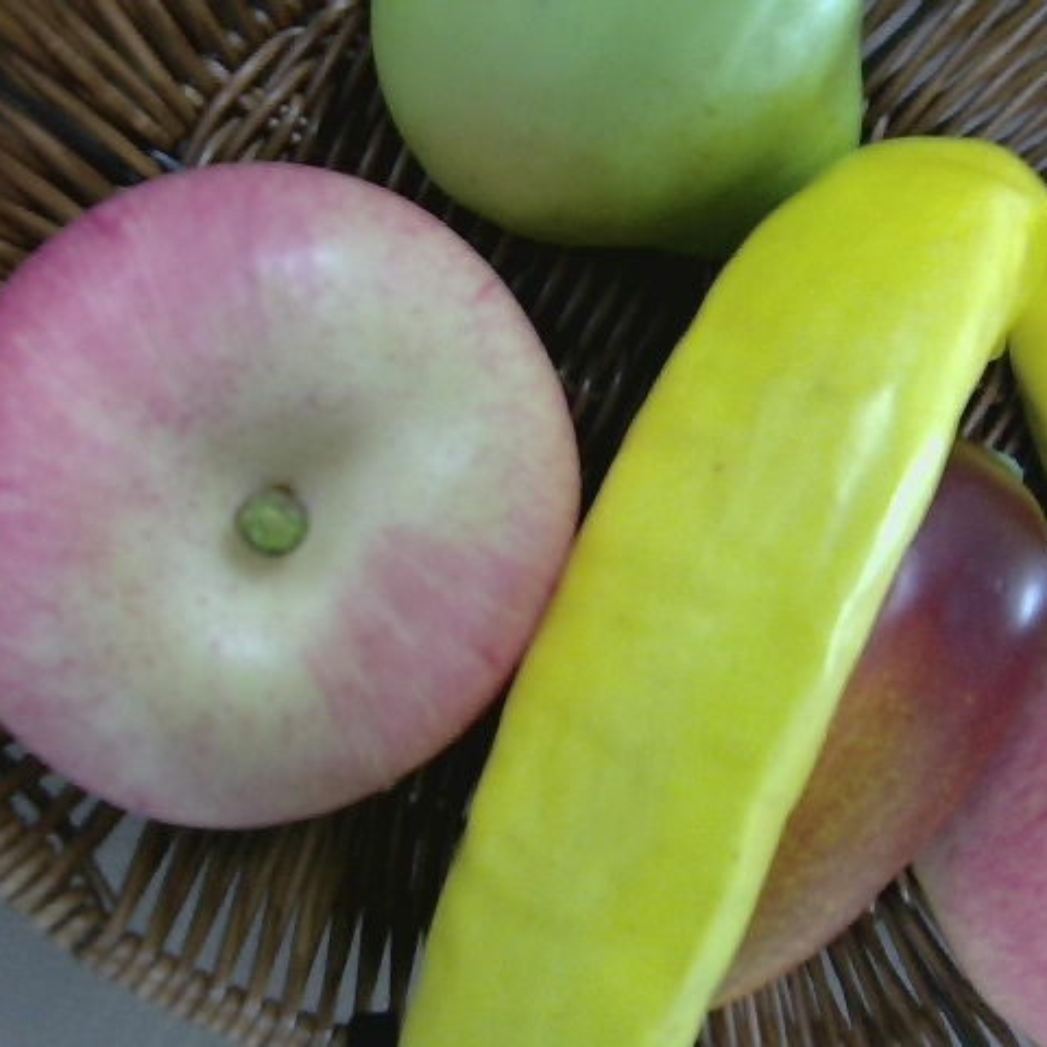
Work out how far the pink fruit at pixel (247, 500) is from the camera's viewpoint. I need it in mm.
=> That's 116 millimeters.
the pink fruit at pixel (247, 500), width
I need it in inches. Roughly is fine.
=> My estimate is 3 inches.
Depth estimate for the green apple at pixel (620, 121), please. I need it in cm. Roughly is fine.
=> It's about 14 centimeters away.
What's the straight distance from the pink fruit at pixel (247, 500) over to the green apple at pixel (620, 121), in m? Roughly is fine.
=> They're about 0.07 meters apart.
